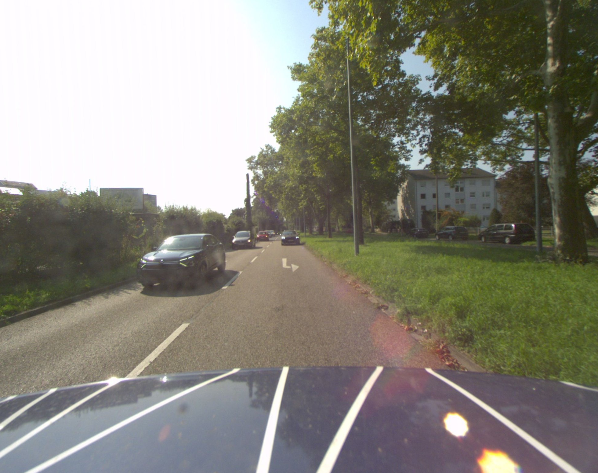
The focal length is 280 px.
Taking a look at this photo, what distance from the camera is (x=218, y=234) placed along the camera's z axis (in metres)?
25.0

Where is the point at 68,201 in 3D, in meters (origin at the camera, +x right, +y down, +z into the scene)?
(-8.17, -1.24, 9.41)

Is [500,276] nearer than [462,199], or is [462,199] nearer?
[500,276]

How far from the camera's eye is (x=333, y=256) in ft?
40.3

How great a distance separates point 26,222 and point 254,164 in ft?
128

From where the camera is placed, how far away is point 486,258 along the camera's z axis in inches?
415

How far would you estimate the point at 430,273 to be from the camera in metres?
7.31

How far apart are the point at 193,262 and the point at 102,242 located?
4.99m

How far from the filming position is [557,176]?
8.39 m

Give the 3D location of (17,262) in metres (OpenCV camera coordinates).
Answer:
(-8.11, 0.75, 7.63)

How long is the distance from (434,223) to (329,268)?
147 ft

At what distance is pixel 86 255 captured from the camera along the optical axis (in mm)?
9395

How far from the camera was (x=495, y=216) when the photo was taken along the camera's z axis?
124 ft

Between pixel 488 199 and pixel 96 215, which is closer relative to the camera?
pixel 96 215

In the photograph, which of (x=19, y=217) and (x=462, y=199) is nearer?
(x=19, y=217)

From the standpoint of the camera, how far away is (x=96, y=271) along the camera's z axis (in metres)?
10.2

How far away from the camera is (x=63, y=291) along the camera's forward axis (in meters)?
6.76

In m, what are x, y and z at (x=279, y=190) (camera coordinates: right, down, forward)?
(-2.13, -4.85, 28.75)

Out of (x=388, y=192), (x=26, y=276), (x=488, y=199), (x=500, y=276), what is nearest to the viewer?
(x=500, y=276)

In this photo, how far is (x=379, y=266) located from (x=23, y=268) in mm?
10346

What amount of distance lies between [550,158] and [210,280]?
1137cm

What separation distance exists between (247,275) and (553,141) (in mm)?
10460

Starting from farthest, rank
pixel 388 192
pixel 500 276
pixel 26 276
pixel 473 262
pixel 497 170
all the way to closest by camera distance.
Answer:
pixel 388 192 > pixel 497 170 > pixel 473 262 > pixel 26 276 > pixel 500 276
